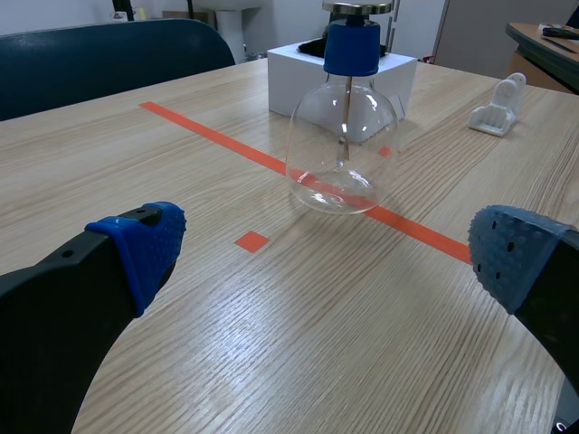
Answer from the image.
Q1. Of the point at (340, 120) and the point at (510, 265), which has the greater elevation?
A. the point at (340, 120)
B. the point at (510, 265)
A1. B

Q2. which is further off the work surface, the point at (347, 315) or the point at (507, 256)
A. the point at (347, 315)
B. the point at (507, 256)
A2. B

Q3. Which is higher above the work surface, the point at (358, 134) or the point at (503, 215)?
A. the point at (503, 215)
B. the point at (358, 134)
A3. A

